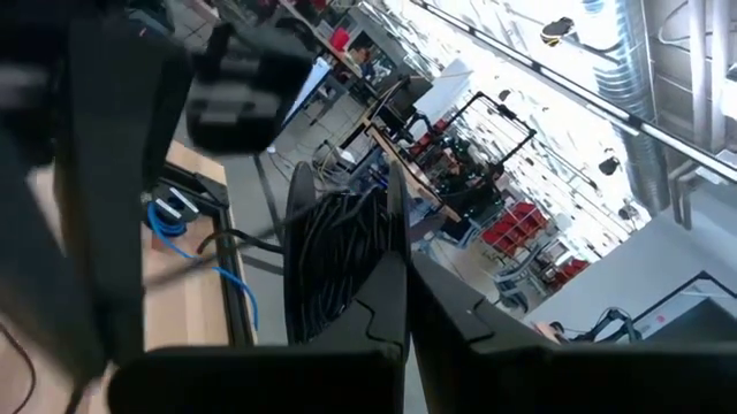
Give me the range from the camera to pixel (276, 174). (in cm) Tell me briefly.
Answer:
Relative to the camera, pixel (276, 174) sits at a depth of 307.9 cm.
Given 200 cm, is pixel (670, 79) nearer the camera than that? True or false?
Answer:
False
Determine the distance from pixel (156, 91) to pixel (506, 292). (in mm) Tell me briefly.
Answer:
The distance from pixel (156, 91) to pixel (506, 292) is 4190 mm.
